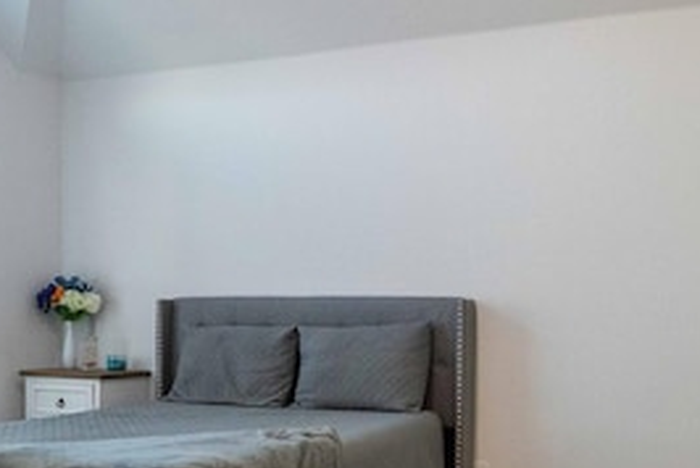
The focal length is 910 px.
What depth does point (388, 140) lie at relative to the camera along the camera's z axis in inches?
168

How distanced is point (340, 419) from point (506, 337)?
0.88 meters

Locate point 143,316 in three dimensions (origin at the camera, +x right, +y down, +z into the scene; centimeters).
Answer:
(-108, 44, 485)

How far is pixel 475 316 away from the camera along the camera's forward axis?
3.99m

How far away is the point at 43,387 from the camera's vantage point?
4.58 metres

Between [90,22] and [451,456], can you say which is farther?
[90,22]

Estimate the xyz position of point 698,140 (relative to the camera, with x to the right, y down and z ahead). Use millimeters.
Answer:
(1404, -371, 3646)

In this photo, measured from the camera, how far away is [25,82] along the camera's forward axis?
493cm

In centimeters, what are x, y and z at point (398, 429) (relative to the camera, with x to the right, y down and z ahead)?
(19, 75, 342)

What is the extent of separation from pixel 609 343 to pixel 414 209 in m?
1.06

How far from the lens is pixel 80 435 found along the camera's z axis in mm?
3188

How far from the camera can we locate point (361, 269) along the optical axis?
4263 mm

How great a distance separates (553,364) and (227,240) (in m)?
1.76

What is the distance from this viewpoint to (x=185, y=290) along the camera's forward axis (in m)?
4.73

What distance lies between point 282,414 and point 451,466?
2.52 feet

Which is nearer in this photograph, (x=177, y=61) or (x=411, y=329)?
(x=411, y=329)

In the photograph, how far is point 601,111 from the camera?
12.6 feet

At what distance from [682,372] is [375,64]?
196cm

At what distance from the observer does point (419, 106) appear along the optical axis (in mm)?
4210

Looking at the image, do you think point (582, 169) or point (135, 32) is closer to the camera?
point (582, 169)

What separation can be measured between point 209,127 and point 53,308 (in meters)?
1.24
